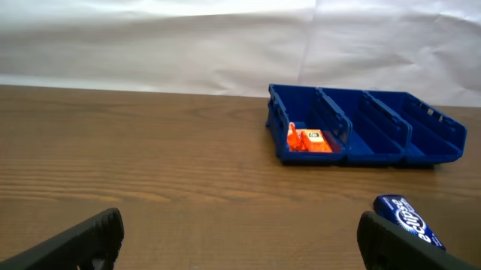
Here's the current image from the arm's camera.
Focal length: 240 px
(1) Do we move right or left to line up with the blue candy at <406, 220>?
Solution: right
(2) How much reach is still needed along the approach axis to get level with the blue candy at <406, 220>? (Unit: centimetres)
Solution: 15.4 centimetres
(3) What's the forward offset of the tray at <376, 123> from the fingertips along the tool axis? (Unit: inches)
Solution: 13.9 inches
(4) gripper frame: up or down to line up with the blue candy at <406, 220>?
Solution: down
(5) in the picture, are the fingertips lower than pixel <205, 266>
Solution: no
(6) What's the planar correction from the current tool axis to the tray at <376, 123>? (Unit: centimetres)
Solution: 23.7 centimetres right / 10.5 centimetres down
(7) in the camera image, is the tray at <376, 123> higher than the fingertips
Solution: yes
